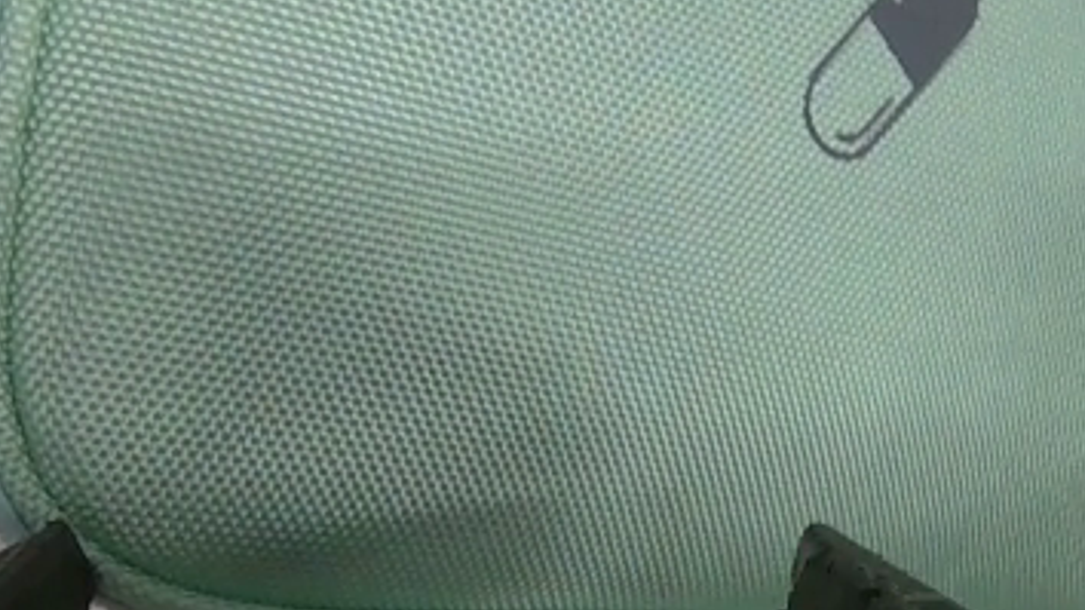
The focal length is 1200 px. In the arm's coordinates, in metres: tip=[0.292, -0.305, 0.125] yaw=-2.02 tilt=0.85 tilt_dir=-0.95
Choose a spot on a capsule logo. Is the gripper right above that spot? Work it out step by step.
Capsule logo: at (917, 22)
Spot straight below the gripper: (386, 527)
Gap right in the picture ≈ 0.090 m
Gap up in the picture ≈ 0.071 m
Picture right, in the arm's axes = (cos(yaw), sin(yaw)) = (cos(-2.02), sin(-2.02)) = (-0.434, -0.901)
Picture up, in the arm's axes = (-sin(yaw), cos(yaw)) = (0.901, -0.434)
Move = gap right × picture right + gap up × picture up = 0.090 × (-0.434, -0.901) + 0.071 × (0.901, -0.434) = (0.025, -0.112) m
New position = tip + move = (0.292, -0.305) + (0.025, -0.112) = (0.317, -0.417) m
Distance to move = √(0.025² + (-0.112)²) = 0.115 m
Lined up (within 0.02 m)? 0.115 ≥ 0.02, so no
